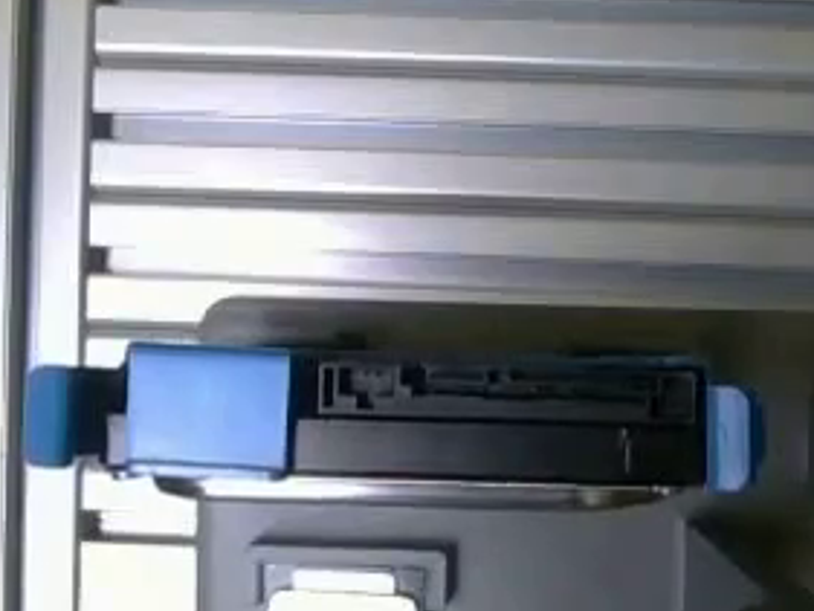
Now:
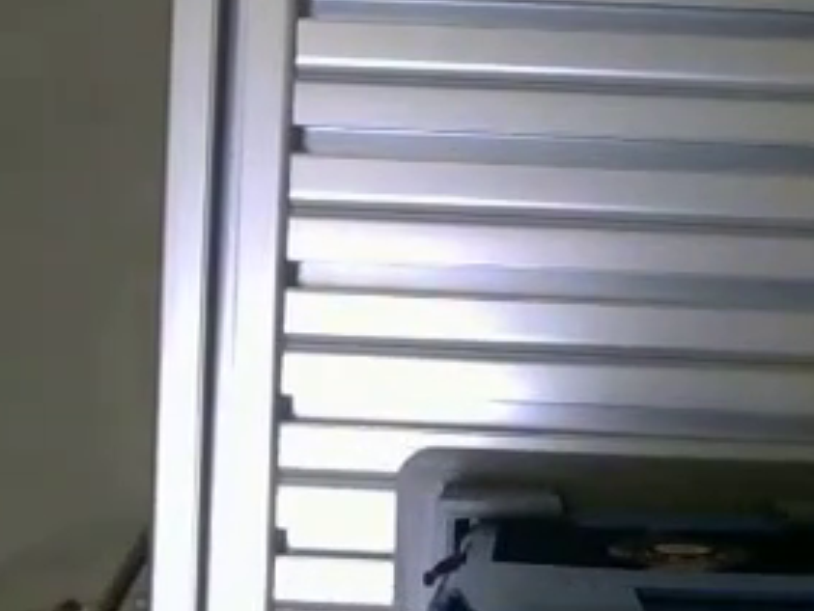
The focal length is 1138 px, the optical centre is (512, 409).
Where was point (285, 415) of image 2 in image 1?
[93, 266]
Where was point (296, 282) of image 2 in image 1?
[104, 135]
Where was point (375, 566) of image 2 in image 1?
hidden
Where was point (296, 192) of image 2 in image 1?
[103, 44]
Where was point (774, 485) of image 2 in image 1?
[581, 331]
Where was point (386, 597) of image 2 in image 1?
hidden
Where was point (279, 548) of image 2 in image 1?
hidden
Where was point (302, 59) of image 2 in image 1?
out of view
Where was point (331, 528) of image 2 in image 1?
hidden
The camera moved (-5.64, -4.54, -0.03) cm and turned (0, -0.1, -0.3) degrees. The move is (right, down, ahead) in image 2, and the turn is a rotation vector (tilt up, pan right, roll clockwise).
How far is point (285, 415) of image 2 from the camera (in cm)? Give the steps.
Match in image 1: (93, 266)
Lens distortion: small
Without the rotation = (93, 266) rotated by (0, 0.1, 0.3) degrees = (96, 264)
Shift in x = 96 - 285 = -189 px
Pixels from centre = 96 - 512 = -416 px
Depth = (focal length × move right - pixels from centre × move ahead) / shift = (1138 × (-5.64) - (-416) × (-0.03)) / (-189) = (-6418.32 - 12.48) / (-189) = -6430.8 / (-189) = 34.0 cm
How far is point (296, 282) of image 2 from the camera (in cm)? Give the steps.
Match in image 1: (104, 135)
Lens distortion: small
Without the rotation = (104, 135) rotated by (0, 0.1, 0.3) degrees = (108, 133)
Shift in x = 108 - 296 = -188 px
Pixels from centre = 108 - 512 = -404 px
Depth = (focal length × move right - pixels from centre × move ahead) / shift = (1138 × (-5.64) - (-404) × (-0.03)) / (-188) = (-6418.32 - 12.12) / (-188) = -6430.44 / (-188) = 34.2 cm
